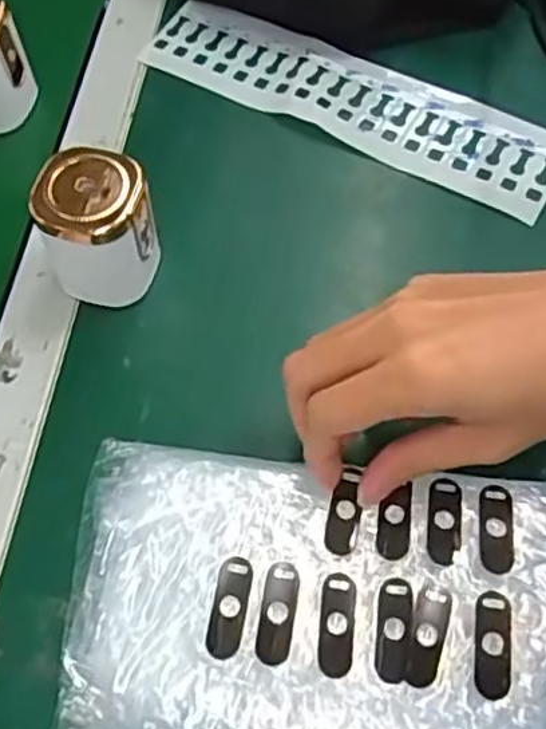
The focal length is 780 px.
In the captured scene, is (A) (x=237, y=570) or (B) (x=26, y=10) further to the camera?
(B) (x=26, y=10)

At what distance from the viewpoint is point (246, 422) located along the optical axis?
0.428 meters

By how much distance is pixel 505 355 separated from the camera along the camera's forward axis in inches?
11.90

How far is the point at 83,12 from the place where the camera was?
1.187 meters

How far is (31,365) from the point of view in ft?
1.406

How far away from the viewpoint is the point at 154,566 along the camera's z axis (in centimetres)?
34.8

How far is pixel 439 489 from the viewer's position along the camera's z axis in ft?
1.185

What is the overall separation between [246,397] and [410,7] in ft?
1.011

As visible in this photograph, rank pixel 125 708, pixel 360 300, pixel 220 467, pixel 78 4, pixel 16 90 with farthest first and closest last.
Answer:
pixel 78 4 → pixel 16 90 → pixel 360 300 → pixel 220 467 → pixel 125 708

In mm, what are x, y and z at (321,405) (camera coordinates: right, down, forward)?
(20, 17, 328)

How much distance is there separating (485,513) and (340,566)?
0.069 meters

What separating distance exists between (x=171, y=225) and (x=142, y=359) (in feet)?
0.291

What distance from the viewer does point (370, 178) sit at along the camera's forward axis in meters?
0.483

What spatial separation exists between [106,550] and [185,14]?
39.6 centimetres

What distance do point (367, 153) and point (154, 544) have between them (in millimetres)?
280

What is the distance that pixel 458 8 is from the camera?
535 mm

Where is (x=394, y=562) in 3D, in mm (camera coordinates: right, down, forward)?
(53, 86, 345)

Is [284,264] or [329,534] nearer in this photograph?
[329,534]

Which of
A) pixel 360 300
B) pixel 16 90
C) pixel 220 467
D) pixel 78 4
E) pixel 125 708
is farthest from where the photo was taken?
pixel 78 4

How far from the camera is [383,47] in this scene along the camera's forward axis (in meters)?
0.542

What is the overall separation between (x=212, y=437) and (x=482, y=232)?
20.1cm

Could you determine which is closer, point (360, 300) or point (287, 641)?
point (287, 641)

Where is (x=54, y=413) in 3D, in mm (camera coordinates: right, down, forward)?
(-117, 26, 418)
